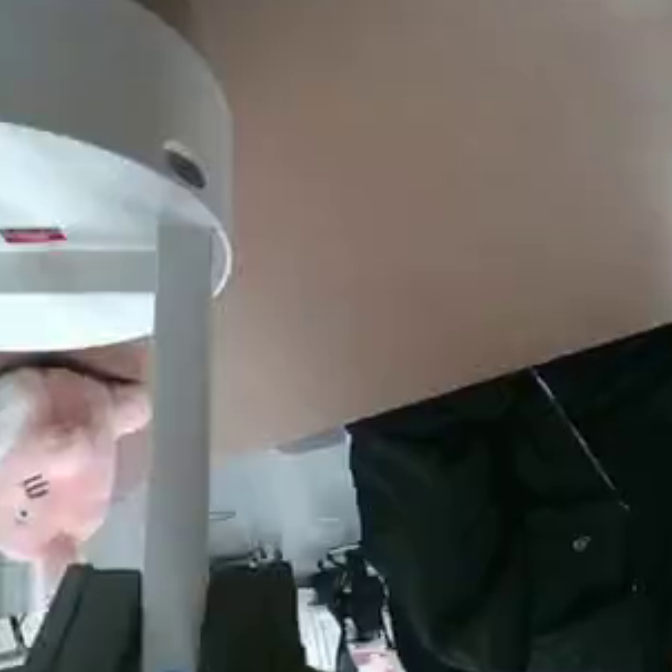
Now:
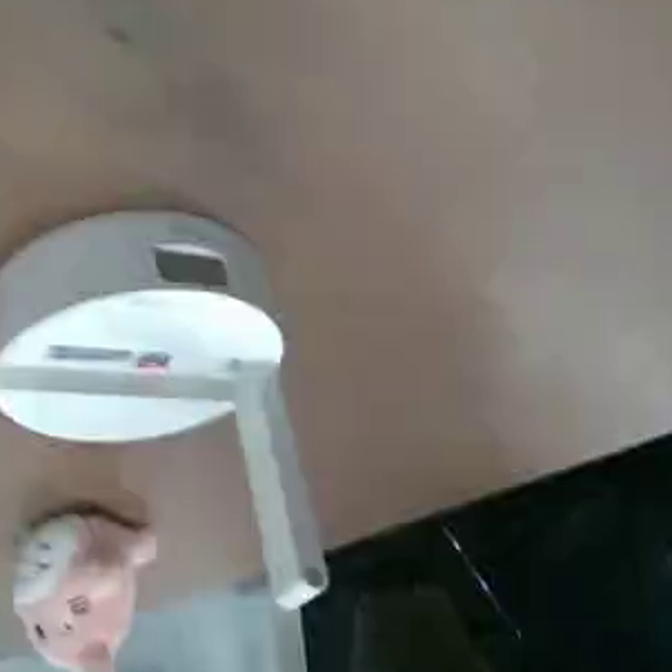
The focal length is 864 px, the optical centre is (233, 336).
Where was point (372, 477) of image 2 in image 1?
[437, 319]
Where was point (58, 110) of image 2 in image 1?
out of view
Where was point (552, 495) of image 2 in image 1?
[667, 344]
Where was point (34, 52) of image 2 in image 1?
out of view
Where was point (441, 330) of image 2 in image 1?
[550, 81]
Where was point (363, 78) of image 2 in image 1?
out of view
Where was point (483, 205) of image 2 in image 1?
out of view
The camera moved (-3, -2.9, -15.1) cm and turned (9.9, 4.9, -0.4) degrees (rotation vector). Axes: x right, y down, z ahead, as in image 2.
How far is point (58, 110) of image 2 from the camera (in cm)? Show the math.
Same point in image 1: out of view, so can't triangulate
Depth by eye ≈ 26.8 cm
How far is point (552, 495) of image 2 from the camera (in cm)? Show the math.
Same point in image 1: (667, 344)
Lens distortion: small
Without the rotation = (667, 344) rotated by (-9.9, -4.9, 0.4) degrees = (584, 495)
Parallax in x = 584 − 552 = 32 px
Pixels from centre = 584 − 233 = 351 px
Depth = (focal length × move right − pixels from centre × move ahead) ÷ parallax = (864 × (-3) − 351 × (-15.1)) ÷ 32 = (-2592 − (-5300.1)) ÷ 32 = 2708.1 ÷ 32 = 84.6 cm
